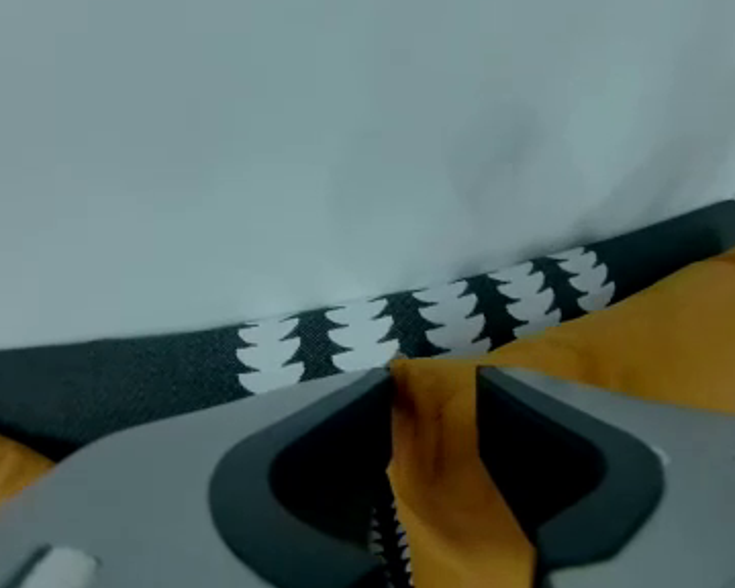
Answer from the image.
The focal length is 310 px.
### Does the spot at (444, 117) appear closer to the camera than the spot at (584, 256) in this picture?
yep

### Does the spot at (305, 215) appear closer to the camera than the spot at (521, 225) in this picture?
yep

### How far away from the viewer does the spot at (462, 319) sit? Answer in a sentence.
It's 22.1 cm away.

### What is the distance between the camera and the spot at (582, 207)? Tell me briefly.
Close to 21.0 cm.

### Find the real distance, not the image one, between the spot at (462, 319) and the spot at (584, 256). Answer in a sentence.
I'd say 13.7 cm.

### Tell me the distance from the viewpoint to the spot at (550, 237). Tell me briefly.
Somewhere near 23.3 cm.

